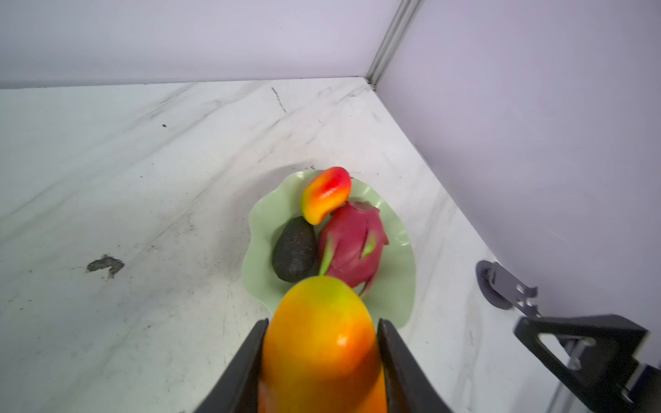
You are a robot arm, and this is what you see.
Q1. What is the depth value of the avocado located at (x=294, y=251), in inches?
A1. That's 10.9 inches.

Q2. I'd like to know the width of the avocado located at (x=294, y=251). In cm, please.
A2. 5.3 centimetres

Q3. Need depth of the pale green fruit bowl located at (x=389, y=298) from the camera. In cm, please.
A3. I'd estimate 30.8 centimetres.

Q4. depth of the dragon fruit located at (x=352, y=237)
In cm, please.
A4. Close to 28.3 centimetres.

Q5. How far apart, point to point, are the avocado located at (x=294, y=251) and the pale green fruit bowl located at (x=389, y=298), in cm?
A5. That's roughly 14.1 centimetres.

